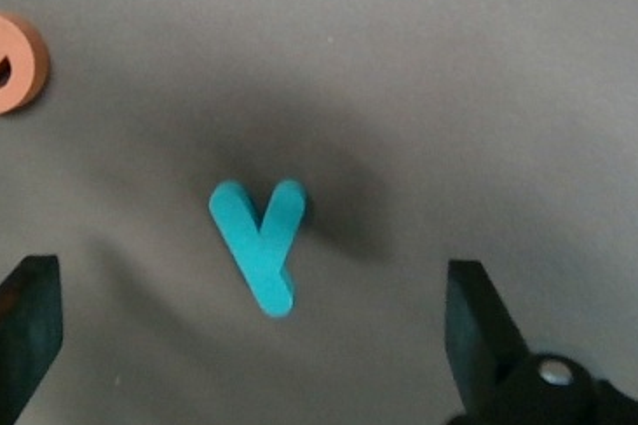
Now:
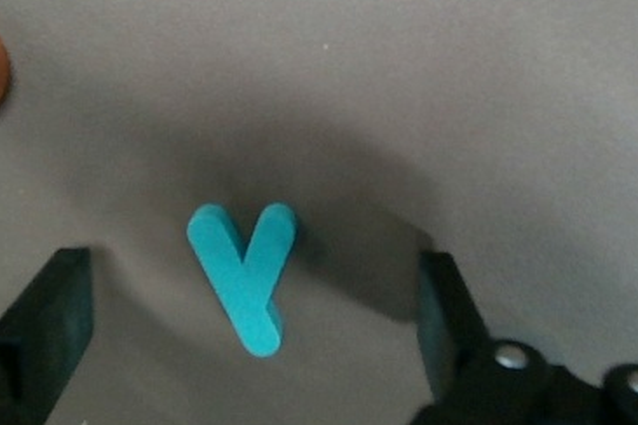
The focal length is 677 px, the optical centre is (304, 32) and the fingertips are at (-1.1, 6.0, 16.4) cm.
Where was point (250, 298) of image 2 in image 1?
[265, 265]
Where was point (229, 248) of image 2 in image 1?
[246, 219]
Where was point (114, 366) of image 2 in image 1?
[142, 326]
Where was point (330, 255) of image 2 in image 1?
[337, 223]
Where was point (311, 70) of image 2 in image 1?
[317, 61]
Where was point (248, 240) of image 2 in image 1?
[263, 213]
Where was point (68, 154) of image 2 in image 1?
[102, 137]
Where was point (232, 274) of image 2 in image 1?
[249, 243]
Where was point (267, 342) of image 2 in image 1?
[281, 304]
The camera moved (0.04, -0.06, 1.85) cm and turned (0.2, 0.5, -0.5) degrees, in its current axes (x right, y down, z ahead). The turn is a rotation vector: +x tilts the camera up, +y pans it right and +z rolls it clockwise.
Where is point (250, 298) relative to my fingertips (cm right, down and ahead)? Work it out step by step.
In image 1: (265, 265)
Lens distortion: small
With the camera's turn undone = (265, 265) rotated by (-0.2, -0.5, 0.5) degrees = (257, 267)
Shift in y = 267 - 298 = -31 px
Pixels from centre = 267 - 32 = 235 px
Depth = (focal length * move down - pixels from centre * move ahead) / shift = (677 * (-0.06) - 235 * 1.85) / (-31) = (-40.62 - 434.75) / (-31) = -475.37 / (-31) = 15.3 cm
Right of the camera = (x - centre x) * depth / focal length = (250 - 304) * 15.3 / 677 = -1.2 cm
Down from the camera = (y - centre y) * depth / focal length = (298 - 32) * 15.3 / 677 = 6.0 cm
From the fingertips = (right, down, depth) - fingertips = (-1.2, 6.0, 15.3) - (-1.1, 6.0, 16.4) = (-0.1, 0.0, -1.1) cm
Would closing now pinch that exact spot? yes
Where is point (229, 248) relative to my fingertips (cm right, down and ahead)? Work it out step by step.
In image 1: (246, 219)
Lens distortion: small
With the camera's turn undone = (246, 219) rotated by (-0.2, -0.5, 0.5) degrees = (238, 221)
Shift in y = 221 - 248 = -27 px
Pixels from centre = 221 - 32 = 189 px
Depth = (focal length * move down - pixels from centre * move ahead) / shift = (677 * (-0.06) - 189 * 1.85) / (-27) = (-40.62 - 349.65) / (-27) = -390.27 / (-27) = 14.5 cm
Right of the camera = (x - centre x) * depth / focal length = (229 - 304) * 14.5 / 677 = -1.6 cm
Down from the camera = (y - centre y) * depth / focal length = (248 - 32) * 14.5 / 677 = 4.6 cm
From the fingertips = (right, down, depth) - fingertips = (-1.6, 4.6, 14.5) - (-1.1, 6.0, 16.4) = (-0.5, -1.4, -1.9) cm
Would closing now pinch that exact spot? maybe
